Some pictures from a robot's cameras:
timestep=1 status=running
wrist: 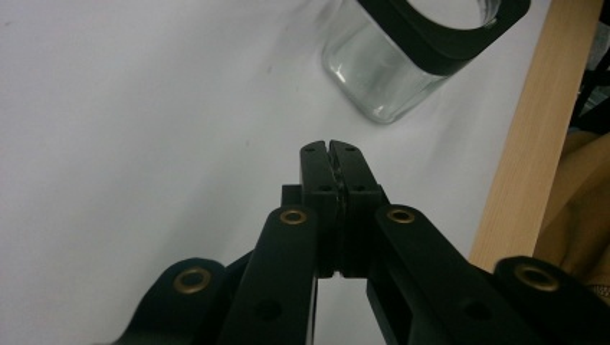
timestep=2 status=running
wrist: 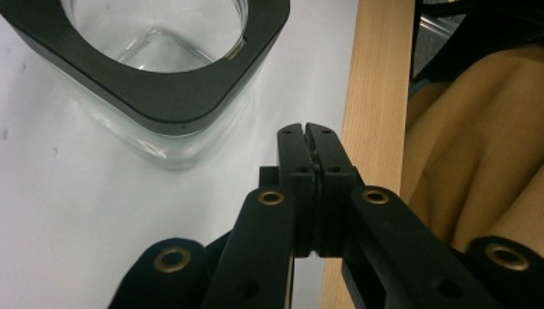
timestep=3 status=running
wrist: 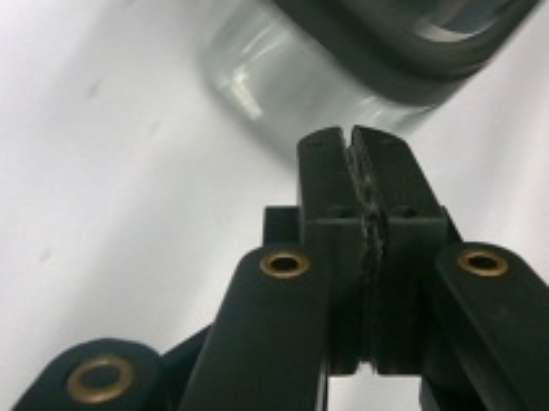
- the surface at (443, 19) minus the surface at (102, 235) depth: -60 mm
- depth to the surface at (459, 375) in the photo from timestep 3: 70 mm
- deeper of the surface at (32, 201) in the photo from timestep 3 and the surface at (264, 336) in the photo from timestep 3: The surface at (32, 201) in the photo from timestep 3
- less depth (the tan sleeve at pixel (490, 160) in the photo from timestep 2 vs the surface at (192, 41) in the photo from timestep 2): The surface at (192, 41) in the photo from timestep 2
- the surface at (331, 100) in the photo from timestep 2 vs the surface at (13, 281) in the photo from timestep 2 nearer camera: The surface at (13, 281) in the photo from timestep 2
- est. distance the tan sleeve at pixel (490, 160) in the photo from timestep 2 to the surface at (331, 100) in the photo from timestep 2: 128 mm
